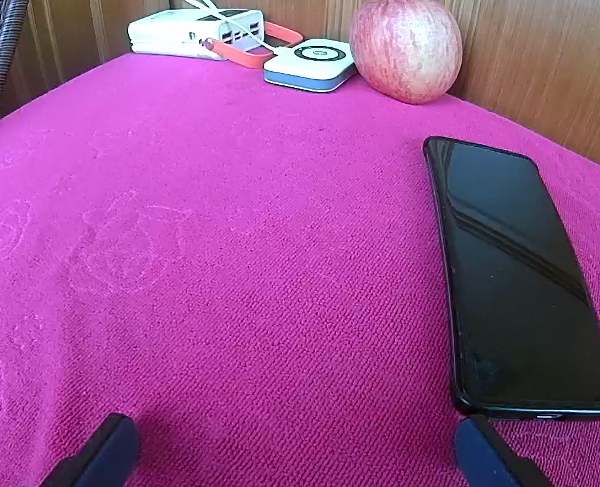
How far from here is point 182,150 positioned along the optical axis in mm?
213

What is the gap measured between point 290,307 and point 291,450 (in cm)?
5.3

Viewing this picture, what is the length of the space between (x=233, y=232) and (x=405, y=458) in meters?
0.115

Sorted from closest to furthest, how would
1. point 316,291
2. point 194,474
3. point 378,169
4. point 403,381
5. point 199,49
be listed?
point 194,474 < point 403,381 < point 316,291 < point 378,169 < point 199,49

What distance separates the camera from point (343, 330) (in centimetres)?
13.3

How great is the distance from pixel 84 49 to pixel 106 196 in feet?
1.578

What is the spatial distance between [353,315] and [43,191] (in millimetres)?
195

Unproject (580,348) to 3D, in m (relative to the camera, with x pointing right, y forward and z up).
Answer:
(0.112, 0.116, -0.036)

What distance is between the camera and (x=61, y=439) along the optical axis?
98 mm

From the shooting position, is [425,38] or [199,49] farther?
[199,49]

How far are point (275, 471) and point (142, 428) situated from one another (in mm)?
46

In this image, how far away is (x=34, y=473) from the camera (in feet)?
0.287

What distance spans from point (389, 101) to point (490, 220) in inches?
5.41

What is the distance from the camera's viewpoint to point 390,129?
0.232 m

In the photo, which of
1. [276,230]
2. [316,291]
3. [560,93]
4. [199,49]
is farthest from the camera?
[199,49]

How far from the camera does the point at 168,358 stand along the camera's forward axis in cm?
12.4

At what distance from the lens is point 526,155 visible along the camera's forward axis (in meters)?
0.224

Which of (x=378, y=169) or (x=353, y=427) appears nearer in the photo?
(x=353, y=427)

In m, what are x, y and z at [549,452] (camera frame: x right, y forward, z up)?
(0.090, 0.097, -0.070)

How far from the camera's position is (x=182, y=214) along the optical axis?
0.175 m

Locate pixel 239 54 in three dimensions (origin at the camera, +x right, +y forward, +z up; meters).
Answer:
(-0.051, 0.299, 0.167)

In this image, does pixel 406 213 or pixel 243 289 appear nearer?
pixel 243 289

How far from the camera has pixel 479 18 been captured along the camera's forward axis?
0.775 feet
